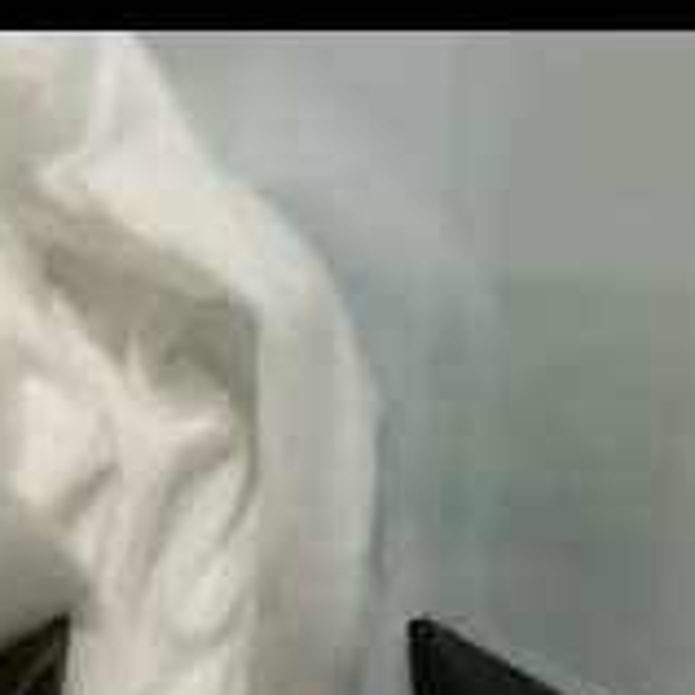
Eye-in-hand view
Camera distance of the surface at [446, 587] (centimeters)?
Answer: About 15.0cm.
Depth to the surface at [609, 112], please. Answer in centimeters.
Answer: Maybe 13.0cm.
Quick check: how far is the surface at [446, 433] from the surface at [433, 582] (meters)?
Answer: About 0.024m apart.
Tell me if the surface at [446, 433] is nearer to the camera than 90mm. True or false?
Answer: False.
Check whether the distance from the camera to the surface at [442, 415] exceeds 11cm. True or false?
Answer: True.
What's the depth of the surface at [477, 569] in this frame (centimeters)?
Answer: The surface at [477, 569] sits about 14.7cm away.
